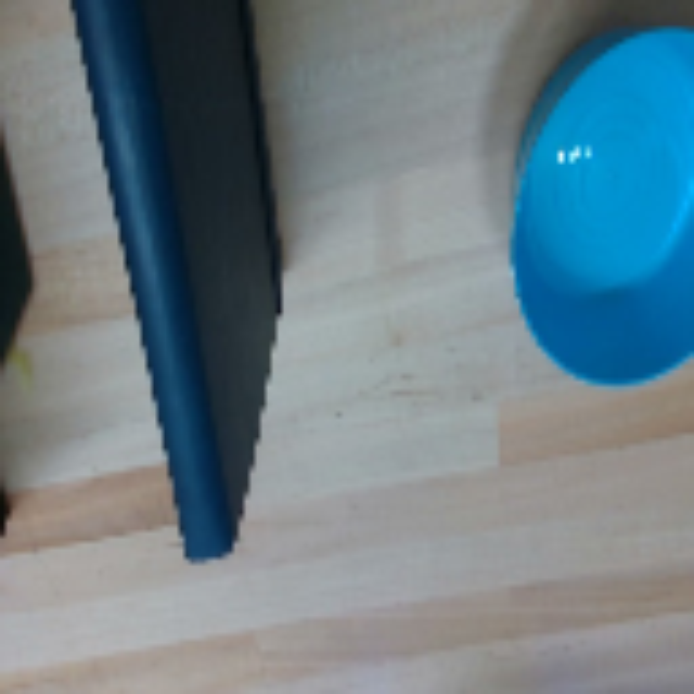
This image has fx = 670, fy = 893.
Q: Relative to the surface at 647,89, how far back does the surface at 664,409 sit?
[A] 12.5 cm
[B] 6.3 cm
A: [B]
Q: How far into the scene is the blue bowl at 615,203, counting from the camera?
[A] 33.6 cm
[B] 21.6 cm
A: [A]
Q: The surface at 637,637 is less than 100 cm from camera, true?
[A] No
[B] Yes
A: [B]
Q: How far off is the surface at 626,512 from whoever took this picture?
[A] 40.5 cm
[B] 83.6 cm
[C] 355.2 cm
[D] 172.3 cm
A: [A]
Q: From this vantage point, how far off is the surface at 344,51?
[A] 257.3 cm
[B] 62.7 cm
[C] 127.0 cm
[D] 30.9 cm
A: [D]
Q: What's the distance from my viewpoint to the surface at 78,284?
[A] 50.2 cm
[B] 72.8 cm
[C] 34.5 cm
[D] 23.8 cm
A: [C]
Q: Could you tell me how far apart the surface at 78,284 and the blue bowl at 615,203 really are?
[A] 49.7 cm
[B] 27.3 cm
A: [B]
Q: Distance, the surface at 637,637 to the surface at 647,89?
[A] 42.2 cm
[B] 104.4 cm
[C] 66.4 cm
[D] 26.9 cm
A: [D]
